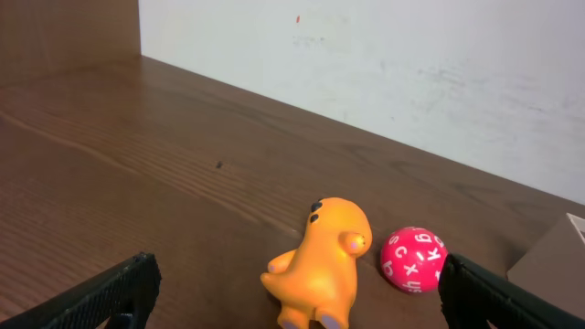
> In a mirrored copy of this image, which would be further left, the orange toy located at (312, 278) or the ball located at (413, 249)?
the ball
> If the orange toy located at (312, 278) were stacked directly on top of the ball located at (413, 249), which way would the orange toy located at (312, 278) have to shift sideways in the image: right or left?
right
